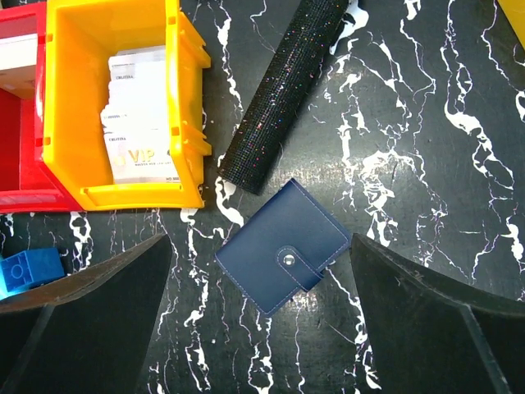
Question: Across the image, toward the black glitter microphone at pixel x=283, y=90, which way does the yellow bin at pixel x=139, y=195 need to go? Left or right?
Answer: right

Question: Toward the black glitter microphone at pixel x=283, y=90, how far does the card holder at pixel x=267, y=238 need to go in each camera direction: left/right, up/down, forward/back? Measure in millimeters.
Answer: right by 14, up by 127 and back by 13

Question: In the robot's view, is the card holder at pixel x=267, y=238 narrower than 80 millimeters?
Answer: nope

Question: Up or down in the image: which way must the black glitter microphone at pixel x=283, y=90 move to reach the yellow bin at pixel x=139, y=195?
Answer: down

